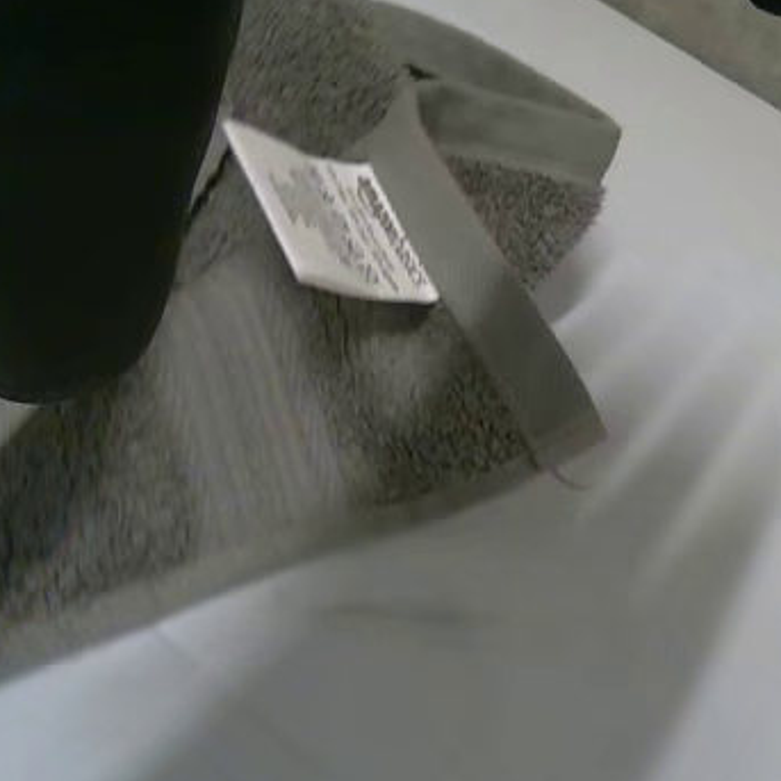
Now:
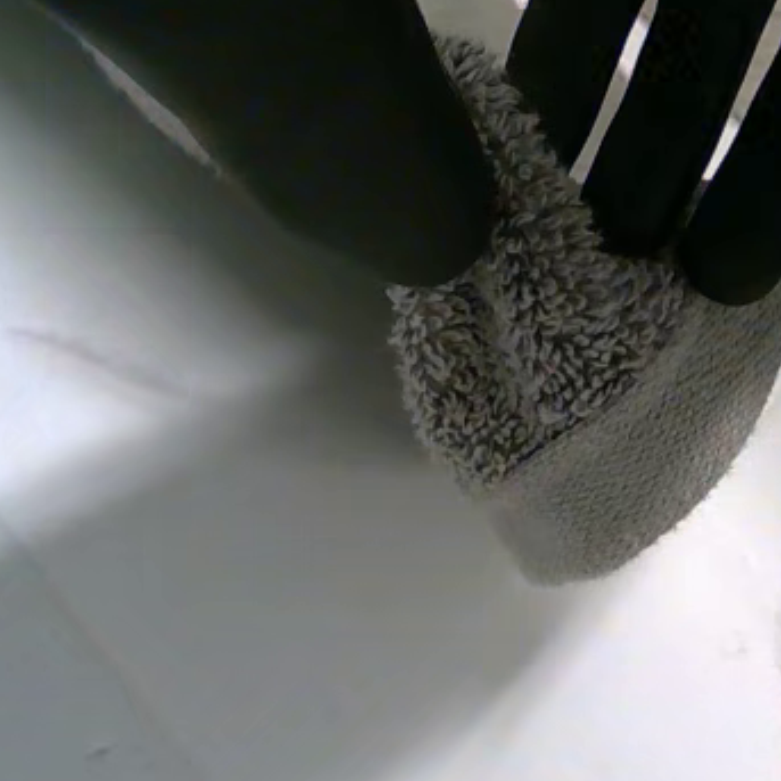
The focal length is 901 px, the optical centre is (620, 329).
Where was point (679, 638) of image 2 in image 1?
out of view
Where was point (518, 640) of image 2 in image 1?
out of view
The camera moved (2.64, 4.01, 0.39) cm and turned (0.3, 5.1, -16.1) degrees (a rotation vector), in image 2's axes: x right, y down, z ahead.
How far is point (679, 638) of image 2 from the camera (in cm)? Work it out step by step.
In image 1: out of view, so can't triangulate
Depth by eye: about 25.3 cm
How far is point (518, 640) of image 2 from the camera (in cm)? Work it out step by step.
In image 1: out of view, so can't triangulate
Depth by eye: about 21.6 cm
